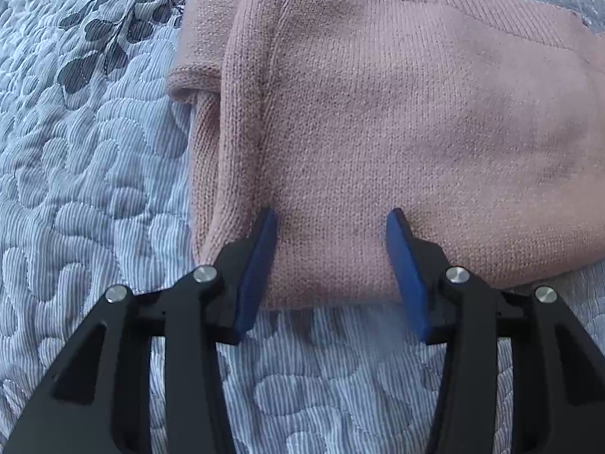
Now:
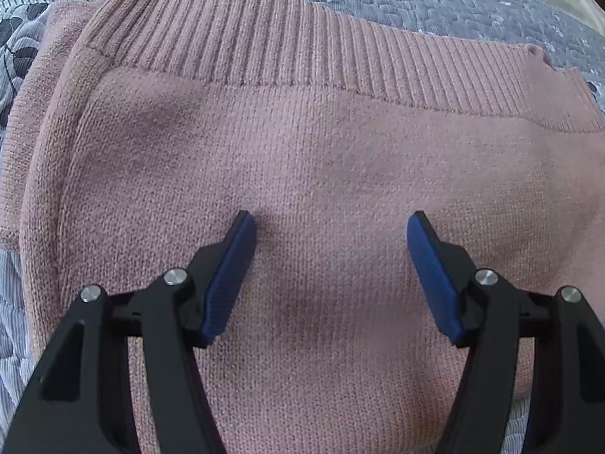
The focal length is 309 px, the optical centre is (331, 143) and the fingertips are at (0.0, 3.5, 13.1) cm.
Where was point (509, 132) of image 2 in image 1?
[564, 57]
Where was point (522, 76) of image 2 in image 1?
[568, 27]
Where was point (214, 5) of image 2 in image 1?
out of view
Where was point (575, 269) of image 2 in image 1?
out of view
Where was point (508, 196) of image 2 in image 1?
[570, 95]
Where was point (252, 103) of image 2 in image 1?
[401, 9]
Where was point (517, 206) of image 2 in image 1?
[576, 102]
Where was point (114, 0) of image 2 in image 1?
out of view
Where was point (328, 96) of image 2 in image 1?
[449, 11]
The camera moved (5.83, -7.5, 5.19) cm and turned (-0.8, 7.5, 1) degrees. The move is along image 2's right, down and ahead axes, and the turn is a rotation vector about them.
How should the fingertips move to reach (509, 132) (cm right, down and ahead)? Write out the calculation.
Match in image 1: (564, 57)
Lens distortion: too large to triangulate
Depth: about 17.8 cm
Right of the camera: about 11.7 cm
Down from the camera: about -0.7 cm
From the fingertips = (right, down, depth) - fingertips = (11.7, -0.7, 17.8) - (0.0, 3.5, 13.1) = (11.7, -4.2, 4.7) cm
Would closing now pinch that exact spot? no
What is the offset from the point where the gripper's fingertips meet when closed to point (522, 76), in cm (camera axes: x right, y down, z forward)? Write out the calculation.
Match in image 1: (568, 27)
Lens distortion: too large to triangulate
Depth: about 20.8 cm
Right of the camera: about 15.2 cm
Down from the camera: about -5.3 cm
From the fingertips = (right, down, depth) - fingertips = (15.2, -5.3, 20.8) - (0.0, 3.5, 13.1) = (15.2, -8.8, 7.7) cm
Would closing now pinch that exact spot? no
